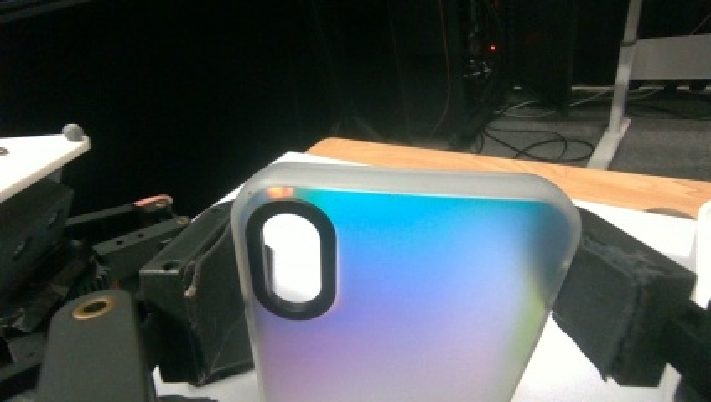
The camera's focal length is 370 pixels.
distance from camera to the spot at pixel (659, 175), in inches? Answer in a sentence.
The estimated depth of the spot at pixel (659, 175) from the camera is 51.0 inches.
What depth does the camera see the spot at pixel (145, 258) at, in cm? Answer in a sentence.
In camera coordinates, the spot at pixel (145, 258) has a depth of 18.6 centimeters.
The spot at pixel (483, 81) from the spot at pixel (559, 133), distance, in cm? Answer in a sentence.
The distance of the spot at pixel (483, 81) from the spot at pixel (559, 133) is about 42.4 centimeters.
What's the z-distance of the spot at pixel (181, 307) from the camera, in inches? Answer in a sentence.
Seen from the camera, the spot at pixel (181, 307) lies at a depth of 2.6 inches.
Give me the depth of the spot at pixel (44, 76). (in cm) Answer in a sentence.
The spot at pixel (44, 76) is at a depth of 86.1 centimeters.
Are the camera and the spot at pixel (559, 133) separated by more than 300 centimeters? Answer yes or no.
No
